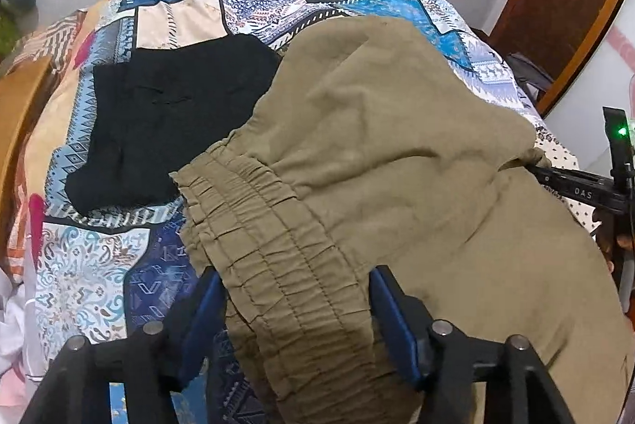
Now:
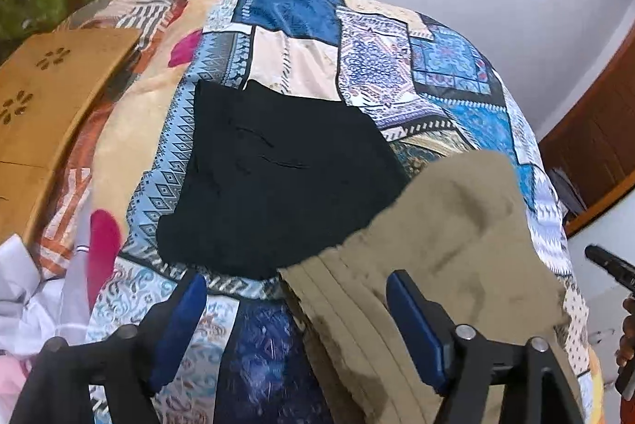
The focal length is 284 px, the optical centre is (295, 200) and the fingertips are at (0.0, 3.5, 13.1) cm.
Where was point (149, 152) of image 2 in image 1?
[62, 137]
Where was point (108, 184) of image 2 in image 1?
[34, 174]
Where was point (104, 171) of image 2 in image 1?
[30, 167]
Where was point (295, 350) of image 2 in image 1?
[189, 246]
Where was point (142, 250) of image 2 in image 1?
[60, 209]
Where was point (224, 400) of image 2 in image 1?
[131, 318]
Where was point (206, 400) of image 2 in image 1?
[119, 322]
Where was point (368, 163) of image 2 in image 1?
[256, 71]
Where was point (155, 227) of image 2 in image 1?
[65, 186]
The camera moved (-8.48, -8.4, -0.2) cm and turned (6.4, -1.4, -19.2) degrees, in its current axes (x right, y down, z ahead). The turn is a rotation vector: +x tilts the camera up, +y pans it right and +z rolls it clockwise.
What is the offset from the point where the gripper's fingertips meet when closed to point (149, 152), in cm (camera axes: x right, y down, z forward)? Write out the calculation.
In image 1: (62, 137)
Lens distortion: too large to triangulate
Depth ≈ 26.8 cm
Right of the camera ≈ -15.4 cm
Down from the camera ≈ -5.1 cm
Offset = (right, down, depth) − fingertips = (-15.4, -5.1, 26.8) − (0.0, 3.5, 13.1) = (-15.4, -8.6, 13.7) cm
Between the fingers? no
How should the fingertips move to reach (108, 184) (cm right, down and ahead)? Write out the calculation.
In image 1: (34, 174)
Lens distortion: too large to triangulate
Depth ≈ 23.3 cm
Right of the camera ≈ -18.2 cm
Down from the camera ≈ -1.6 cm
Offset = (right, down, depth) − fingertips = (-18.2, -1.6, 23.3) − (0.0, 3.5, 13.1) = (-18.2, -5.1, 10.2) cm
Between the fingers? no
